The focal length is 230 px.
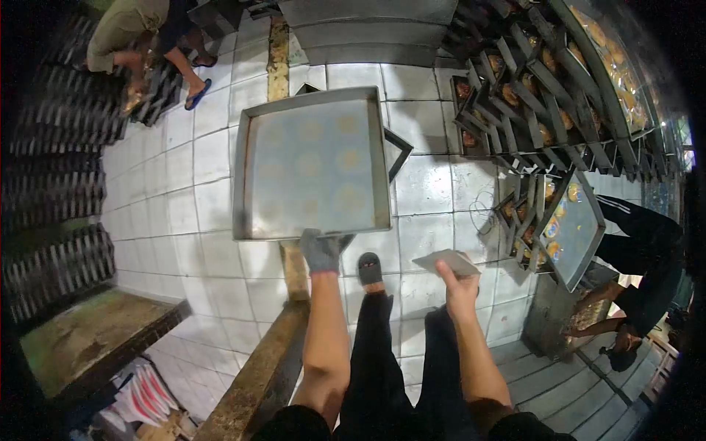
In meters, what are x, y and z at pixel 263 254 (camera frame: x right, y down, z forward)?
(-0.483, 0.165, 1.179)

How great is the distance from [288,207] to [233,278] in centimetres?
86.5

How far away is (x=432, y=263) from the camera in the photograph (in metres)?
0.395

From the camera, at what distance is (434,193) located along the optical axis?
1084mm

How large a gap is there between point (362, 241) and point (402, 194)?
0.307m

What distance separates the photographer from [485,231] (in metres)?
1.078

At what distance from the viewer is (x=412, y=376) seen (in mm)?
1243

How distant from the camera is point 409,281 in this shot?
3.785 ft

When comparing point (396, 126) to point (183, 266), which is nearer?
point (396, 126)

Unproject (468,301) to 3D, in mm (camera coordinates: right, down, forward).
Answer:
(207, 139, 356)

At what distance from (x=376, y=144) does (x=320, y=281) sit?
0.397m

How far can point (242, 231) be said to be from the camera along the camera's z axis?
25.58 inches

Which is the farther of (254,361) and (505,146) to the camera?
(505,146)

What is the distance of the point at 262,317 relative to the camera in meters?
1.228

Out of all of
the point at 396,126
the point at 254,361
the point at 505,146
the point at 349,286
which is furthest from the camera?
the point at 349,286

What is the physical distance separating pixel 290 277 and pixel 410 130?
3.224 ft

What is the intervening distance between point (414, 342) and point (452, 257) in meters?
1.068

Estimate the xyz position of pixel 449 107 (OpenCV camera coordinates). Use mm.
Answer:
(507, -608, 1013)

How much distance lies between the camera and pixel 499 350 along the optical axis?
1172 millimetres

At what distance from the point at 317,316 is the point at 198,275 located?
4.094 feet

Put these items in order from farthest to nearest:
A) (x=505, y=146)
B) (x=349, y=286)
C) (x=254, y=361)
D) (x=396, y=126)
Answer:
1. (x=349, y=286)
2. (x=396, y=126)
3. (x=505, y=146)
4. (x=254, y=361)

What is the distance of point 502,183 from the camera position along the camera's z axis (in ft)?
3.393
